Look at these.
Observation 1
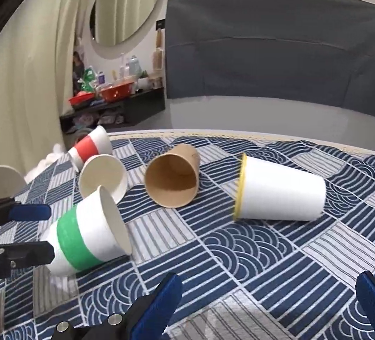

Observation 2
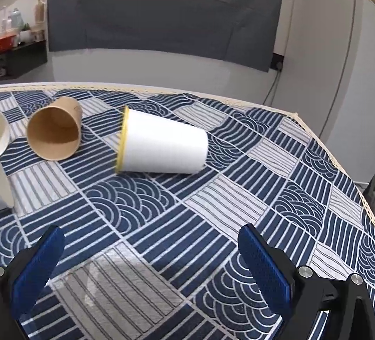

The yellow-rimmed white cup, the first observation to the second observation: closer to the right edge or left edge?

left edge

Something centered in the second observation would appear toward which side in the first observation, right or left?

right

